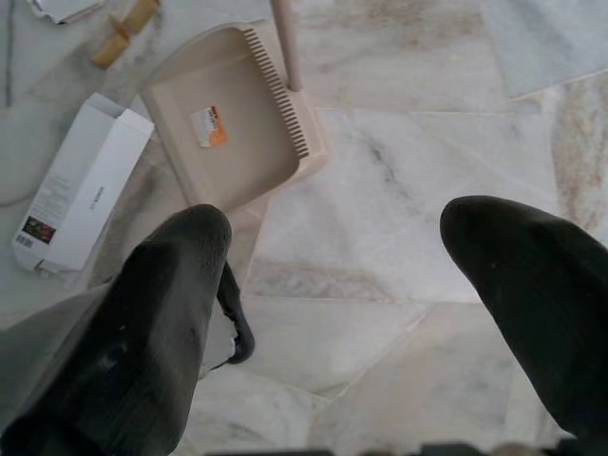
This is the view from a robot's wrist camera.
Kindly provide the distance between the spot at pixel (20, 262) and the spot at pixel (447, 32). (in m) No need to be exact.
0.78
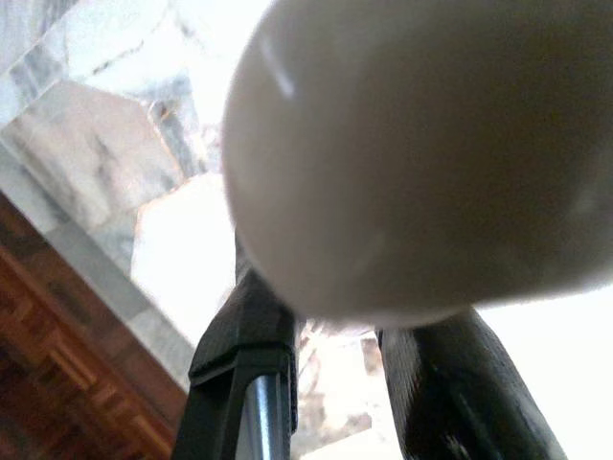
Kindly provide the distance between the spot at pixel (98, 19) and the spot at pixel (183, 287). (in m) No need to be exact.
0.61
